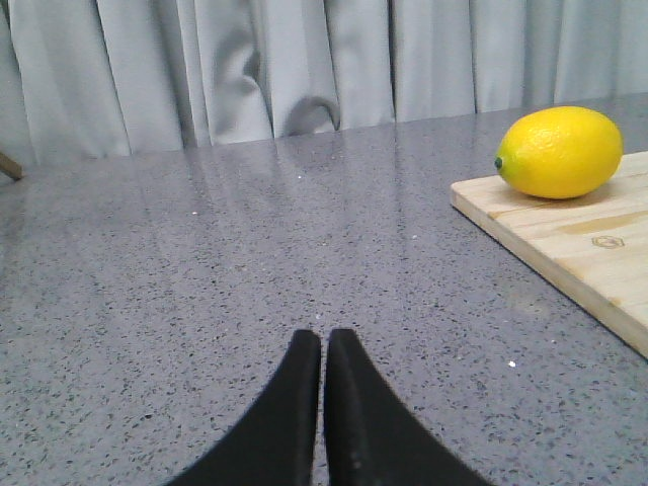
To point right at the yellow lemon, I need to shift 15.3 cm to the right and 0.1 cm up.
Distance from the claw tips to the board at column 585, row 242 is estimated at 23.1 cm.
Along the gripper's pointing direction, the yellow lemon lies ahead of the fingertips by 21.7 cm.
